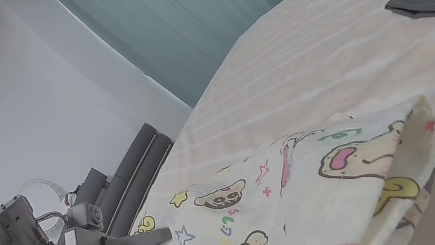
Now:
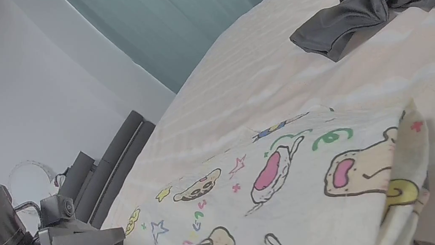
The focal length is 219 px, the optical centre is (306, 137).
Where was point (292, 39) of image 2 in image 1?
[390, 6]
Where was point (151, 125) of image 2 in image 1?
[165, 138]
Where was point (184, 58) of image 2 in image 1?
[198, 66]
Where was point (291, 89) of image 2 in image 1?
[427, 52]
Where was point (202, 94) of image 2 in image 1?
[245, 88]
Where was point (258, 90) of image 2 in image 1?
[359, 62]
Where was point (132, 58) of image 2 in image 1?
[142, 70]
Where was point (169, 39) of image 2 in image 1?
[181, 48]
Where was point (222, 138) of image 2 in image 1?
[323, 122]
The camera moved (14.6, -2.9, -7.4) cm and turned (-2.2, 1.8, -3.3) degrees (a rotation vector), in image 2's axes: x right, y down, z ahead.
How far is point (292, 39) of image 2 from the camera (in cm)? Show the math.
In image 1: (390, 6)
Lens distortion: too large to triangulate
Depth by eye ≈ 34.2 cm
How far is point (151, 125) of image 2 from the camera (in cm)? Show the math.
In image 1: (165, 138)
Lens distortion: too large to triangulate
Depth by eye ≈ 203.6 cm
